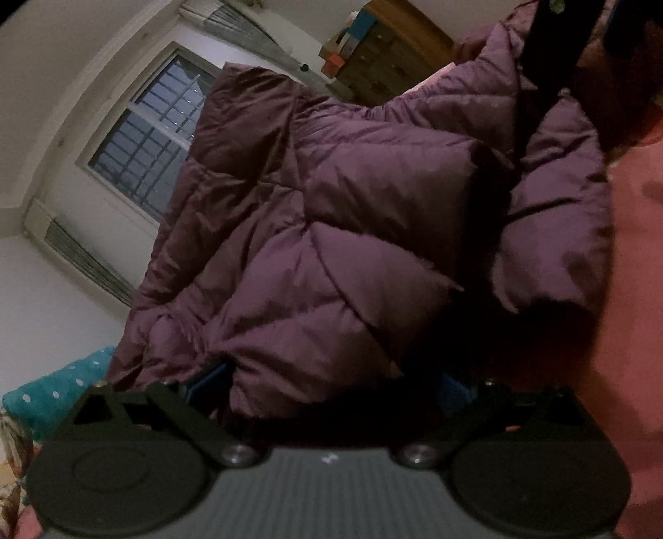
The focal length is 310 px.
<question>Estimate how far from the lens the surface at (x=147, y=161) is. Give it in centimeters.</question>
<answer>about 214.1 centimeters</answer>
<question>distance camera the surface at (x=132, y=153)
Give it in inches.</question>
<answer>about 81.9 inches</answer>
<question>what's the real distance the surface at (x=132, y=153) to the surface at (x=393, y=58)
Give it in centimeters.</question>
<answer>about 220.3 centimeters</answer>
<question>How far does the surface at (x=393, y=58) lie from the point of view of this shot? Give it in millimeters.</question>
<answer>about 1334 millimeters</answer>
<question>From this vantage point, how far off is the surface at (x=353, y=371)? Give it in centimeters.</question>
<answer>about 11.1 centimeters</answer>
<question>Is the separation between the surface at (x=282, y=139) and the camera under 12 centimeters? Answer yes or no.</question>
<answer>no</answer>
